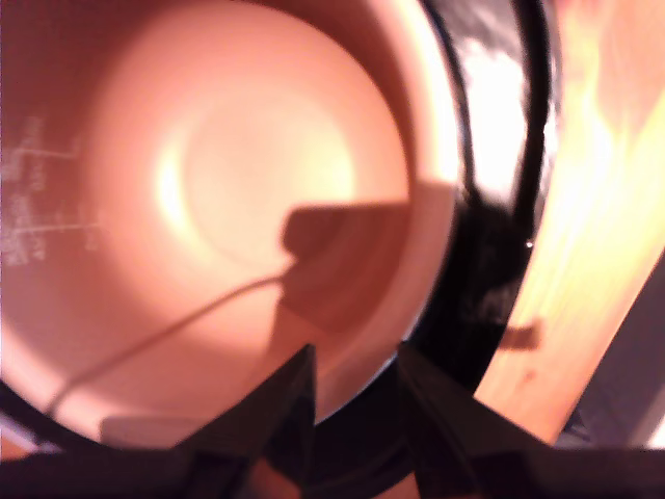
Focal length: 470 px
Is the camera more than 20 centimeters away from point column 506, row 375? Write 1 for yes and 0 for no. 1
